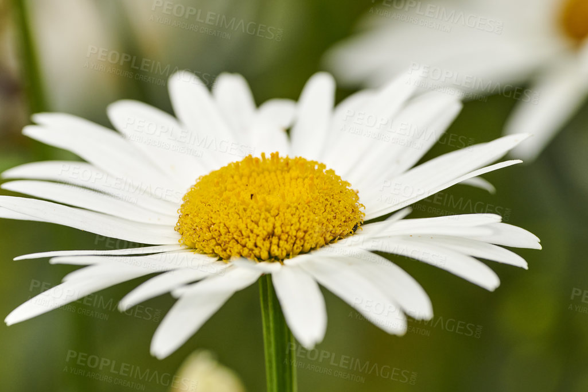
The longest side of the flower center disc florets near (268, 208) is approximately 0.020 m.
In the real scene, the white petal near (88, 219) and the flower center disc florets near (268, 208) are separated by 0.020 m, point to point.
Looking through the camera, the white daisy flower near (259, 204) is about 0.159 m away.
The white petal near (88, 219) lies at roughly 0.162 m from the camera.
